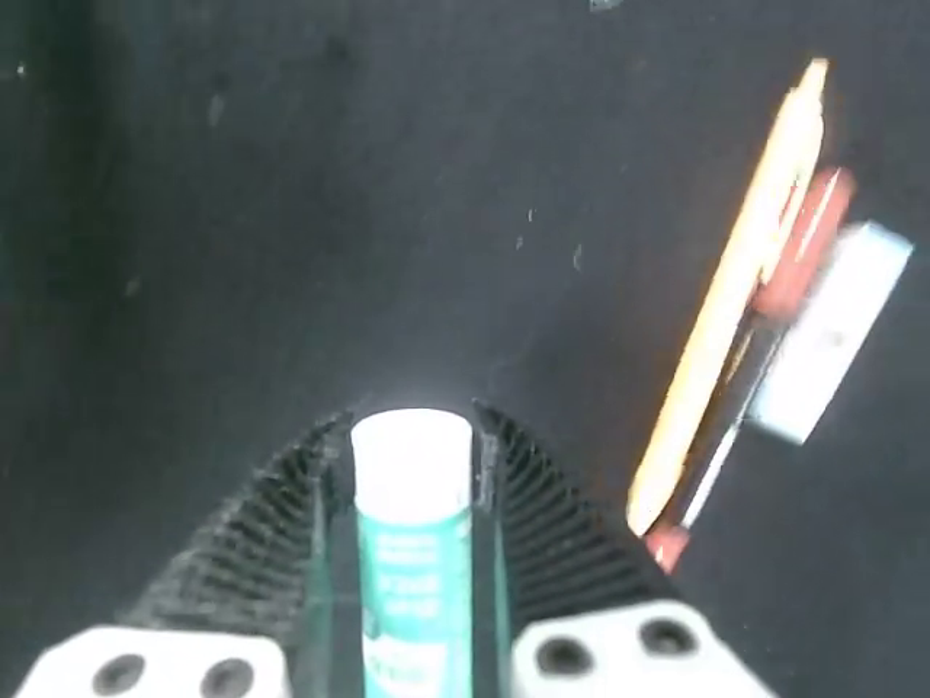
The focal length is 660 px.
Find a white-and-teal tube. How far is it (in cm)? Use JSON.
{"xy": [414, 583], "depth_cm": 12.2}
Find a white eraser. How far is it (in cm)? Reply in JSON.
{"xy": [829, 351], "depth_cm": 19.2}
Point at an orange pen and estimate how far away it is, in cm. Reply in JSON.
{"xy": [734, 291], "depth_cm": 18.8}
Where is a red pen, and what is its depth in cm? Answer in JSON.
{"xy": [798, 262], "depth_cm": 18.8}
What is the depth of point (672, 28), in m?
0.183
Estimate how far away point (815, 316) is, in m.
0.191
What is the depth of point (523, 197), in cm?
18.4
